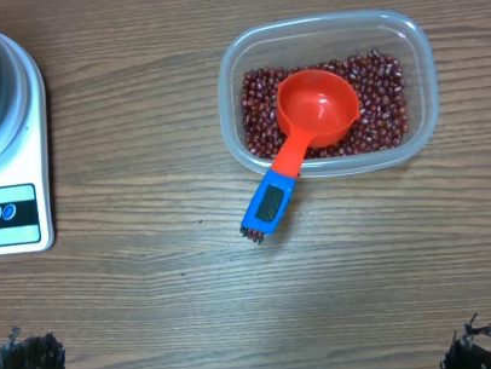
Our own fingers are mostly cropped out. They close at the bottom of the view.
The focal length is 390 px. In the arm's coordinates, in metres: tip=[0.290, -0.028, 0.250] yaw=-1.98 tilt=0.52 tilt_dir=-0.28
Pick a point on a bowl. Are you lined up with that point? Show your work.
Bowl: pixel (300, 41)
Going straight down, the gripper lands at: (278, 277)
Error right in the image ≈ 0.019 m
Error up in the image ≈ 0.189 m
Image right, in the arm's axes = (cos(yaw), sin(yaw)) = (cos(-1.98), sin(-1.98)) = (-0.398, -0.917)
Image up, in the arm's axes = (-sin(yaw), cos(yaw)) = (0.917, -0.398)
Move = error right × image right + error up × image up = 0.019 × (-0.398, -0.917) + 0.189 × (0.917, -0.398) = (0.166, -0.093) m
Goal = tip + move = (0.290, -0.028) + (0.166, -0.093) = (0.456, -0.121) m
Distance to move = √(0.166² + (-0.093)²) = 0.190 m
Lined up (within 0.02 m)? 0.190 ≥ 0.02, so no
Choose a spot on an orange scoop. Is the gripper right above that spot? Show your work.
Orange scoop: pixel (316, 94)
Going straight down, the gripper lands at: (278, 277)
Error right in the image ≈ 0.033 m
Error up in the image ≈ 0.155 m
Image right, in the arm's axes = (cos(yaw), sin(yaw)) = (cos(-1.98), sin(-1.98)) = (-0.398, -0.917)
Image up, in the arm's axes = (-sin(yaw), cos(yaw)) = (0.917, -0.398)
Move = error right × image right + error up × image up = 0.033 × (-0.398, -0.917) + 0.155 × (0.917, -0.398) = (0.129, -0.092) m
Goal = tip + move = (0.290, -0.028) + (0.129, -0.092) = (0.419, -0.120) m
Distance to move = √(0.129² + (-0.092)²) = 0.158 m
Lined up (within 0.02 m)? 0.158 ≥ 0.02, so no
